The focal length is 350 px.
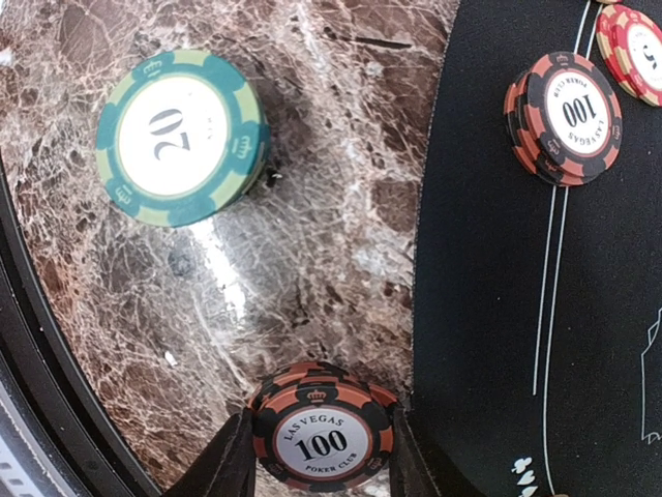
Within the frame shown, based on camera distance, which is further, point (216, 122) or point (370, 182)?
point (370, 182)

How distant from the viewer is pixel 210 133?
0.067 meters

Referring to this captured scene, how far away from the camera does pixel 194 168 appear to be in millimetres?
68

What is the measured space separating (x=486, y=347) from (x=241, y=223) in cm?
8.6

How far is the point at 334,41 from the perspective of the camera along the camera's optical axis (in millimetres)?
93

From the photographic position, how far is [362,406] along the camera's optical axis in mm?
86

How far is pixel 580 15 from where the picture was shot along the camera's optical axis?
0.281 feet

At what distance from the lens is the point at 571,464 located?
4.35 inches

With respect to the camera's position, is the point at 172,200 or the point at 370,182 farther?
the point at 370,182

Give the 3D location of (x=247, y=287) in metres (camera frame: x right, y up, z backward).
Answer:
(-0.022, -0.011, -0.103)

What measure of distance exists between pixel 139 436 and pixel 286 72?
13.8 cm

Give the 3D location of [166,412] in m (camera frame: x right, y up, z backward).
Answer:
(-0.056, -0.058, -0.109)

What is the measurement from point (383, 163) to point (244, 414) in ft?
0.264

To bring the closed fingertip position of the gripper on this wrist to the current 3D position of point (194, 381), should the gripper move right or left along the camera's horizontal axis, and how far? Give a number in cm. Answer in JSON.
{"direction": "left", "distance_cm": 4.3}

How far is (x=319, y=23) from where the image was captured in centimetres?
9.2

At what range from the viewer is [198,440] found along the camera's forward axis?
4.36 inches

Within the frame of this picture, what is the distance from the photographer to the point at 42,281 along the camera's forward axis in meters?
0.104

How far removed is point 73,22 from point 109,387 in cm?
13.8

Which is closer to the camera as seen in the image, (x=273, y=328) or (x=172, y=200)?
(x=172, y=200)

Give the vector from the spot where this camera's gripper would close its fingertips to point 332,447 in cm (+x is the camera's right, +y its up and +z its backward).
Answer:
(0.3, -0.3, 0.6)

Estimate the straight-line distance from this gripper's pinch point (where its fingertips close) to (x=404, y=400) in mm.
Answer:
30

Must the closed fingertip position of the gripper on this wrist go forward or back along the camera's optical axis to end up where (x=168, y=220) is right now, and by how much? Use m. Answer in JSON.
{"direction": "back", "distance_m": 0.024}

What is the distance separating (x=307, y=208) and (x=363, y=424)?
61 millimetres

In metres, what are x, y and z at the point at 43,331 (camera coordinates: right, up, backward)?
(-0.109, -0.032, -0.107)

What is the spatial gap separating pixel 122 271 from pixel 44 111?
6.9cm
